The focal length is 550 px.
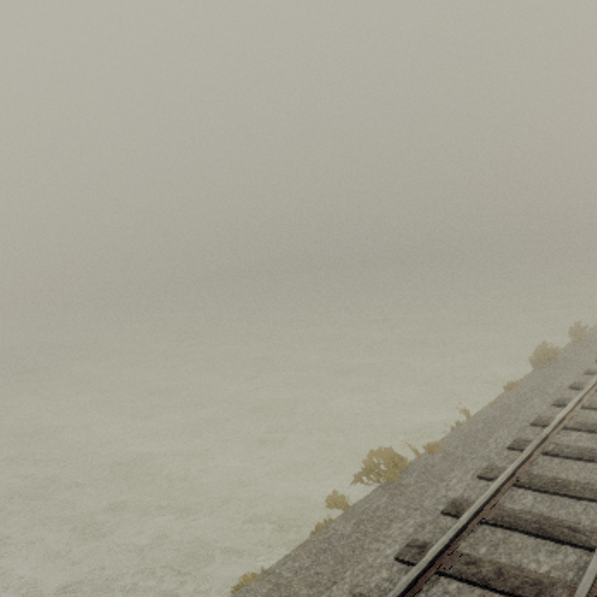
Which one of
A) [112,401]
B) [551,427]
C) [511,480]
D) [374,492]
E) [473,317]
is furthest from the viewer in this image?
[473,317]

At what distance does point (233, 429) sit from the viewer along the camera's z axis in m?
15.7

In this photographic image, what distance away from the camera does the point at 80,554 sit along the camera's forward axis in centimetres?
879

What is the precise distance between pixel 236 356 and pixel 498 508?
778 inches

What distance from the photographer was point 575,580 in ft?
20.0

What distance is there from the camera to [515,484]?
8.49m

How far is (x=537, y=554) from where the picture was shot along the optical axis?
6641mm

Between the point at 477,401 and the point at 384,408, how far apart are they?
2.76 metres

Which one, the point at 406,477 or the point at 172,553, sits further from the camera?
the point at 406,477

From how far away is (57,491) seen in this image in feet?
38.1

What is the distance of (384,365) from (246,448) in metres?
10.0

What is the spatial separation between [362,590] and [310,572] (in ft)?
2.93

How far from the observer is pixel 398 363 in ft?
75.1

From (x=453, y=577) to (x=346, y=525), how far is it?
2.00 meters

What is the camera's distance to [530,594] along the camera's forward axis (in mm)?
5795

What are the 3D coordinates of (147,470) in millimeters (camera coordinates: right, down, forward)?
(-3733, 4257, 12725)

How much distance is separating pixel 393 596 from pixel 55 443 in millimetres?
12598

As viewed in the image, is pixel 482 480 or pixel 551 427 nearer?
pixel 482 480

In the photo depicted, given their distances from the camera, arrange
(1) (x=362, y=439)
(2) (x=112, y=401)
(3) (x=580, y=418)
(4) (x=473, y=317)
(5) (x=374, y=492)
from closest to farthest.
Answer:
1. (5) (x=374, y=492)
2. (3) (x=580, y=418)
3. (1) (x=362, y=439)
4. (2) (x=112, y=401)
5. (4) (x=473, y=317)

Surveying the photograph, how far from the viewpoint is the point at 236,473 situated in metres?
12.3

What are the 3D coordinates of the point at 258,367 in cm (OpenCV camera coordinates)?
(-180, 318, 2418)

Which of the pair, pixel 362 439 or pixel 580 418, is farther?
pixel 362 439
